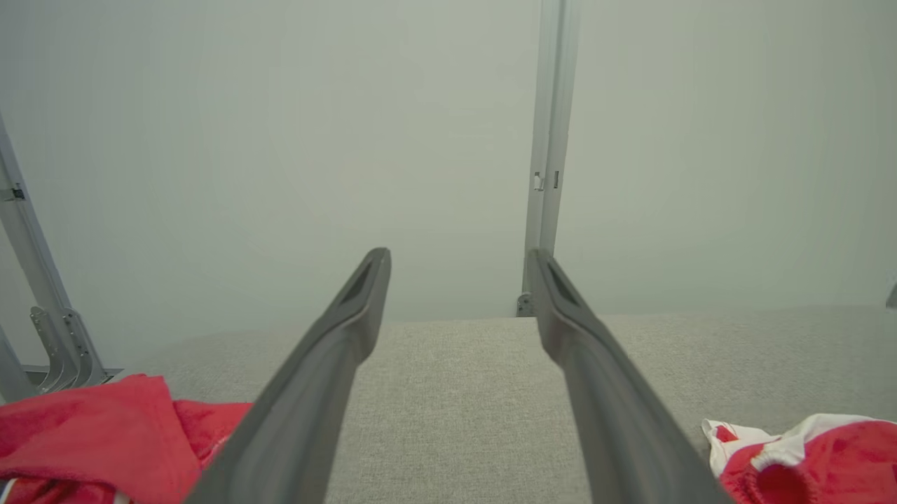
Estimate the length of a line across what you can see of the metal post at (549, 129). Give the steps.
True size ≈ 6.7 cm
Opposite edges: (533, 128), (567, 131)
Size in the image = √((567 - 533)² + (131 - 128)²) = 34 px
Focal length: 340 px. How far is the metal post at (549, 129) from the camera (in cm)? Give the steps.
Distance from the camera = focal length · true size / size in the image = 340 · 6.7 / 34 = 67.0 cm
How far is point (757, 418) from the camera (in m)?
0.269
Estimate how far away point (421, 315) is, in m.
0.748
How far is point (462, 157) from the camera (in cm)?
64.0
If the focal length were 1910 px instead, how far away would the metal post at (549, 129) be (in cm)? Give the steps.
Distance from the camera = focal length · true size / size in the image = 1910 · 6.7 / 34 = 376.4 cm
